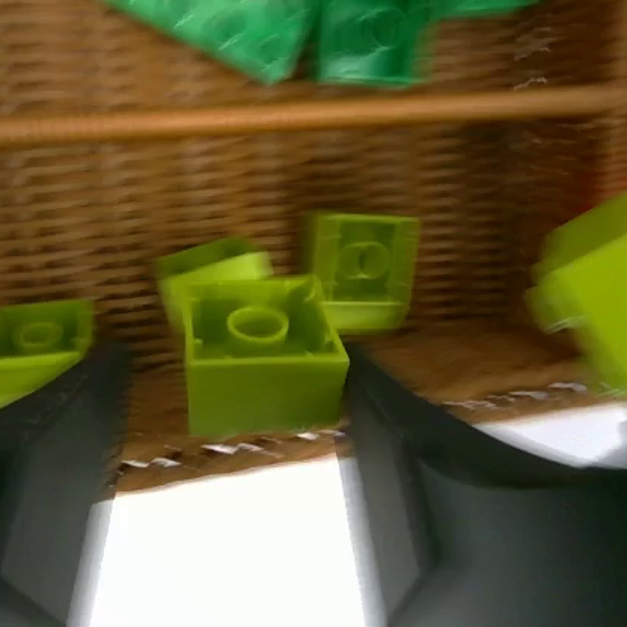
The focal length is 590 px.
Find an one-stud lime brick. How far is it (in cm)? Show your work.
Location: (256, 348)
Opposite edges: (185, 362), (343, 352)
Size in the image = sqrt((343 - 185)^2 + (362 - 352)^2) = 158 px
Actual size: about 3.4 cm
Distance from the camera = focal length * actual size / size in the image = 590 * 3.4 / 158 = 12.7 cm
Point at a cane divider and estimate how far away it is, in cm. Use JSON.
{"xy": [219, 122], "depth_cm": 15.4}
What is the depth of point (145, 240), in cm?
21.0
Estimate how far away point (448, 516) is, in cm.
6.2
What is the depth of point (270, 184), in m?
0.216
